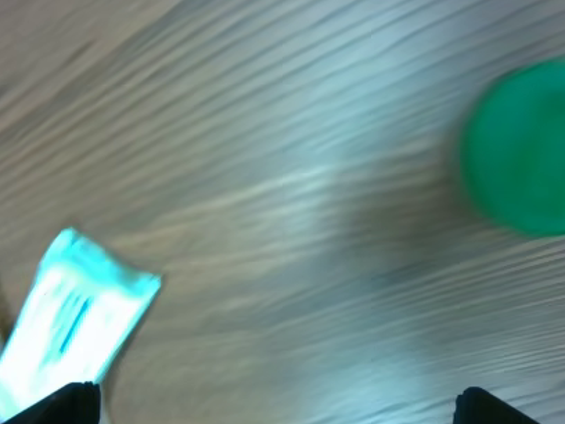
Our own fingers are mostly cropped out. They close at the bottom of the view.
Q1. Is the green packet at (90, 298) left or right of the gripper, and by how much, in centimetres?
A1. Left 12.5 cm.

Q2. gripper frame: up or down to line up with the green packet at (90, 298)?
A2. Down.

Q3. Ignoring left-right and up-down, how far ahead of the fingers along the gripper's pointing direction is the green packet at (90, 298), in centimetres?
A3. About 18.1 cm.

